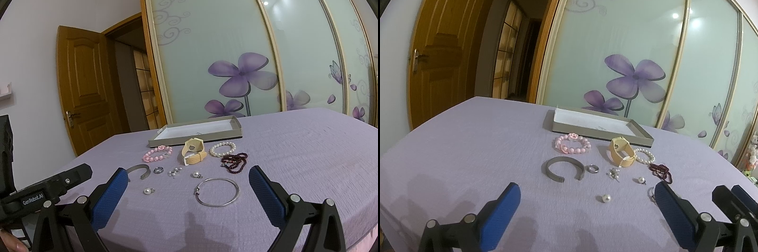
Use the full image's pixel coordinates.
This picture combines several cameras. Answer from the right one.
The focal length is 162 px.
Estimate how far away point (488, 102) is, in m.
0.506
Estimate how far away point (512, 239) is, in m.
0.133
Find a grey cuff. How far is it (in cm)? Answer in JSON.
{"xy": [562, 168], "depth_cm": 27.4}
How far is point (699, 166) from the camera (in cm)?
42.5
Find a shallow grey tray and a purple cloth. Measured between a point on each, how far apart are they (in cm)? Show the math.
Shallow grey tray: at (562, 125), depth ≈ 39.7 cm
Purple cloth: at (471, 151), depth ≈ 24.0 cm
Offset in the image plane ≈ 16.3 cm
Depth offset = 39.7 − 24.0 = 15.7 cm
Total distance = √(offset in the image plane² + depth offset²) = √(16.3² + 15.7²) = 22.6 cm
